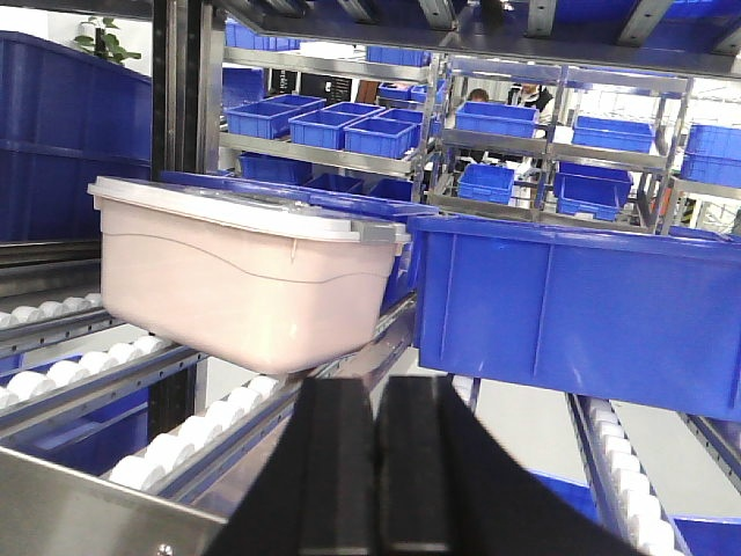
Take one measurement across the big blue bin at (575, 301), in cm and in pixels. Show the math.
True size ≈ 16.8 cm
Opposite edges: (567, 390), (582, 230)
Size in the image = sqrt((582 - 567)^2 + (390 - 230)^2) = 161 px
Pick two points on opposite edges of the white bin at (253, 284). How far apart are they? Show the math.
True size ≈ 31.0 cm
Opposite edges: (101, 261), (381, 304)
Size in the image = sqrt((381 - 101)^2 + (304 - 261)^2) = 283 px
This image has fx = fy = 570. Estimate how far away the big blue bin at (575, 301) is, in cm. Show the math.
Depth = focal length * true size / size in the image = 570 * 16.8 / 161 = 59.5 cm
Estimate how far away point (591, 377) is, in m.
0.595
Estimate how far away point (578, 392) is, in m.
0.601
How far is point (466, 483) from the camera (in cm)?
8.1
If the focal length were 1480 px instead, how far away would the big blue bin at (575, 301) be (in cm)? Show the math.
Depth = focal length * true size / size in the image = 1480 * 16.8 / 161 = 154.4 cm
